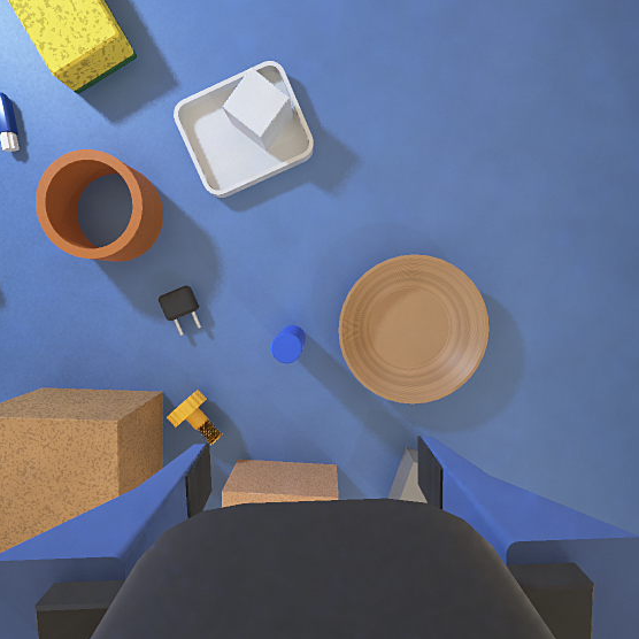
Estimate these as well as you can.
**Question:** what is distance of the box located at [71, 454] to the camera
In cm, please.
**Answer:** around 34.0 cm

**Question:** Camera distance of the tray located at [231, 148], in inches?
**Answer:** around 16.1 in

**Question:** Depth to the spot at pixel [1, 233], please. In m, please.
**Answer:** around 0.422 m

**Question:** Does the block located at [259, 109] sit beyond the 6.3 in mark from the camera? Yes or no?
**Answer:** yes

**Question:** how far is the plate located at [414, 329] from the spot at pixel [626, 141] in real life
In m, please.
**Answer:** around 0.268 m

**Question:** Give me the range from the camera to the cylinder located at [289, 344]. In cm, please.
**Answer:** around 35.5 cm

